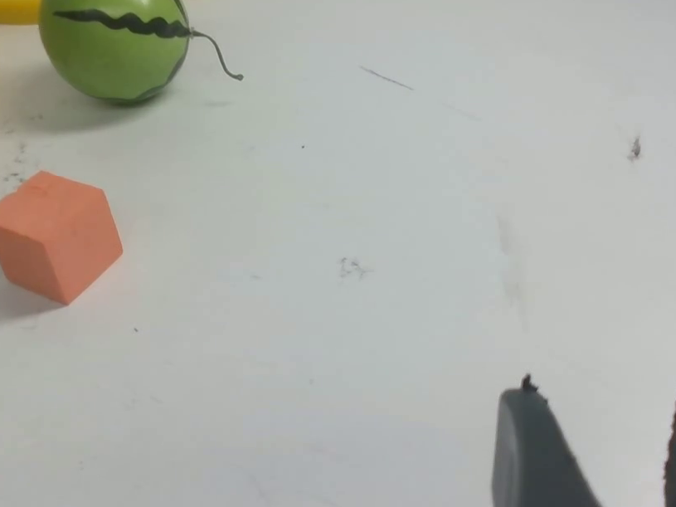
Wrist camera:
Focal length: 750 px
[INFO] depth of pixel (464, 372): 0.271 m.
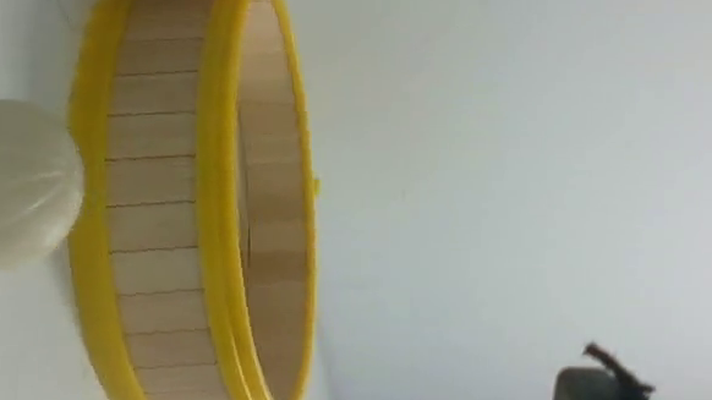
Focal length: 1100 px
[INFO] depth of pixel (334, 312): 1.011 m.
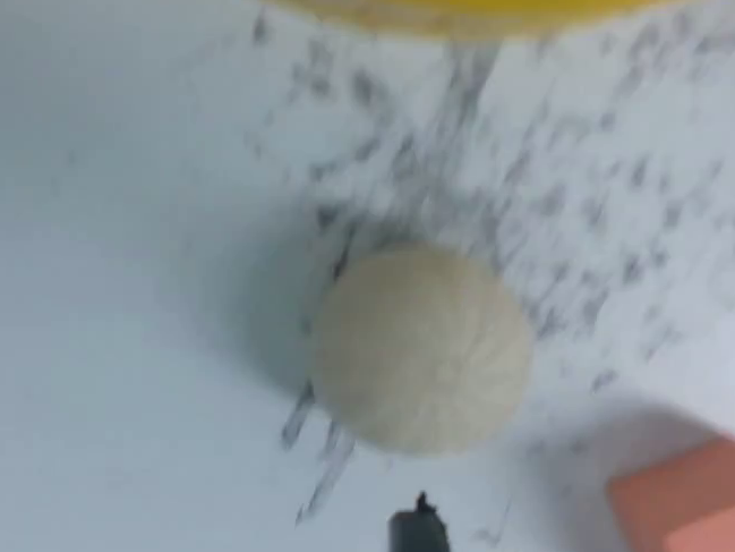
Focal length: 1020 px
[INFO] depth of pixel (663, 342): 0.283 m.
